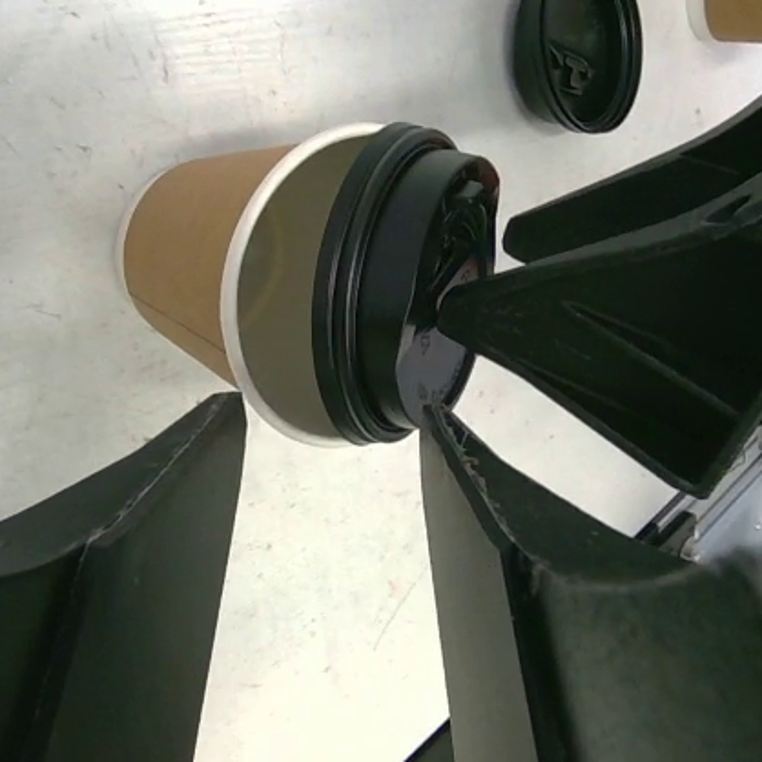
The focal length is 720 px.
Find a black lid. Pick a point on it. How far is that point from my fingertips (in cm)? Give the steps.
Where the fingertips would meet: at (329, 415), depth ≈ 14.9 cm
Black lid: at (412, 219), depth ≈ 16.9 cm
Forward = object depth - fingertip depth = 16.9 - 14.9 = 2.0 cm
Right of the fingertips ≈ 1.9 cm
Down from the fingertips ≈ -4.4 cm
Total distance = √(forward² + right² + down²) = √(2.0² + 1.9² + (-4.4)²) = 5.2 cm
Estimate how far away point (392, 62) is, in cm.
30.3
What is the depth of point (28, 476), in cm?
23.5
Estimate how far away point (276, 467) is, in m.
0.306
